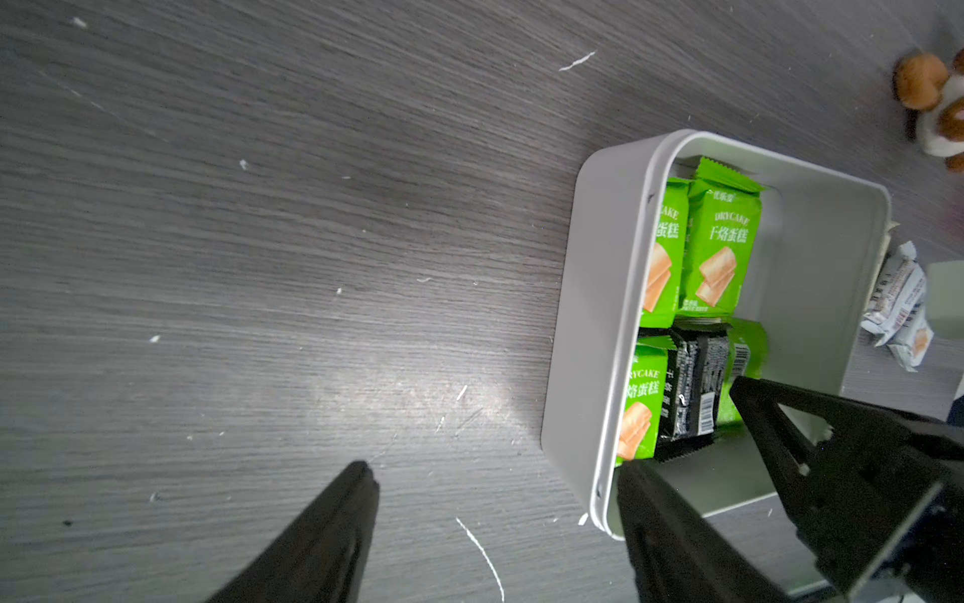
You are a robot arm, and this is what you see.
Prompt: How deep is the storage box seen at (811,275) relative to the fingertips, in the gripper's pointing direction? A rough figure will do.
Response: around 15 centimetres

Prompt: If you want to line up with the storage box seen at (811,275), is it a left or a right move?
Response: right

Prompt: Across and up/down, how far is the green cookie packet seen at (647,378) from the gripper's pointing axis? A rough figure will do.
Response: right by 9 centimetres; down by 3 centimetres

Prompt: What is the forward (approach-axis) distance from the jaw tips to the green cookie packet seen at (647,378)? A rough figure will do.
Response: around 8 centimetres

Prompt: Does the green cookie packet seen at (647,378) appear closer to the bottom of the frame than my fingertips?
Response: no

